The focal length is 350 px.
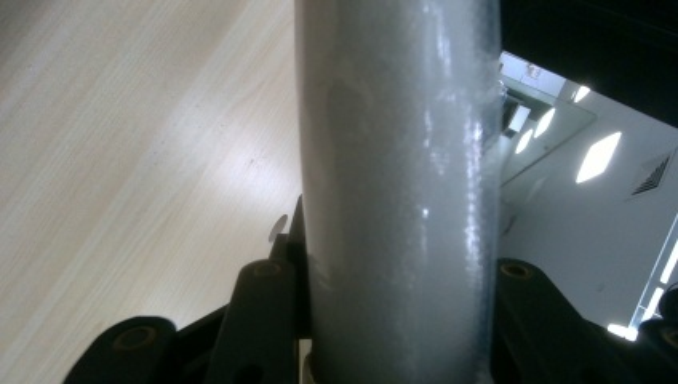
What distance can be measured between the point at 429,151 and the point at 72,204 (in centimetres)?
21.7

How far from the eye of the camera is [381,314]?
62mm

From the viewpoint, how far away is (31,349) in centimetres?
21.3

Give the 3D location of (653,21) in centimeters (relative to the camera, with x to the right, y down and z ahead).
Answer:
(57.3, -31.0, 63.1)

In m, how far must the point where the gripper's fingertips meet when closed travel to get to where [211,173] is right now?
0.224

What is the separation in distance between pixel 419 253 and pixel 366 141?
22mm

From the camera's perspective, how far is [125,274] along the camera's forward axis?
258mm

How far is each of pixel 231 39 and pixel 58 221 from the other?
0.529 feet

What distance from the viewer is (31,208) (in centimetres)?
17.8

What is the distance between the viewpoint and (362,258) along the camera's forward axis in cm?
6.2

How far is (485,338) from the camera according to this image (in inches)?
2.61

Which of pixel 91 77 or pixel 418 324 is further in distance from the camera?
pixel 91 77

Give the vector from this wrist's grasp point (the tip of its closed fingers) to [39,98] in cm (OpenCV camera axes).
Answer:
(-14.6, -4.9, 4.6)

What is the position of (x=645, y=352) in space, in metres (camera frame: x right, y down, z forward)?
(0.056, 0.029, 0.063)

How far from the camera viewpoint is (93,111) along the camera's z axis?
7.26 inches

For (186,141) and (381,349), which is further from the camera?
(186,141)

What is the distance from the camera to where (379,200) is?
6.0 centimetres

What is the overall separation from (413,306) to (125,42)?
199 millimetres

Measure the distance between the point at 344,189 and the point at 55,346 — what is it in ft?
0.887

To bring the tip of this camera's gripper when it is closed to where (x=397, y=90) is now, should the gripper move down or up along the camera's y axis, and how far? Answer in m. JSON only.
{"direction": "up", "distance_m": 0.023}

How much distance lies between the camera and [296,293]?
7.2cm

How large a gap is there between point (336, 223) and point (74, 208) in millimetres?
205

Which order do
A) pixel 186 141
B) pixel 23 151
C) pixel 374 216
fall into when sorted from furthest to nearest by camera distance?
pixel 186 141 > pixel 23 151 > pixel 374 216

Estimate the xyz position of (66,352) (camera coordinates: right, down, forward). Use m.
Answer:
(-0.188, 0.111, 0.239)

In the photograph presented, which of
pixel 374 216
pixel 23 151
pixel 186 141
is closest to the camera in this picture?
pixel 374 216

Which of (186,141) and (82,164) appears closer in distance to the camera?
(82,164)

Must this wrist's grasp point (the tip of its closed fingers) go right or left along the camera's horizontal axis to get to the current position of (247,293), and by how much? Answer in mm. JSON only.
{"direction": "left", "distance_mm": 27}
